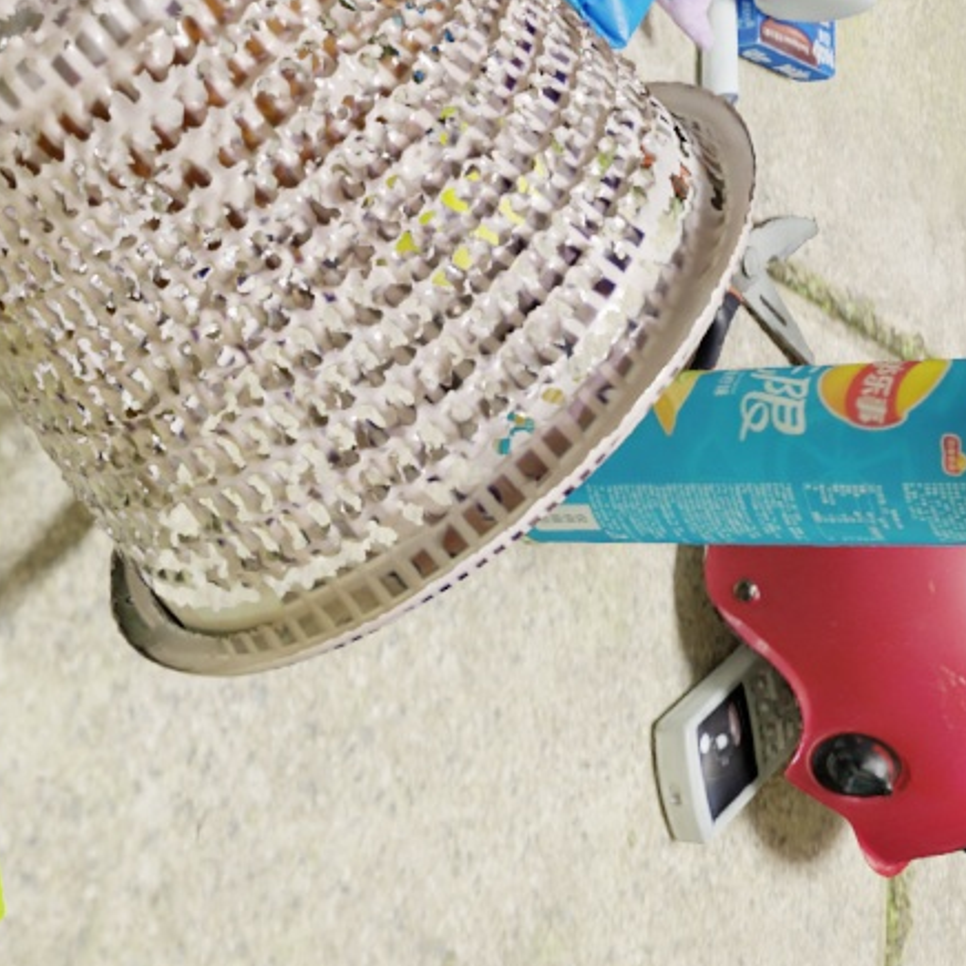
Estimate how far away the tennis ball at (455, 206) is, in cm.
74.2
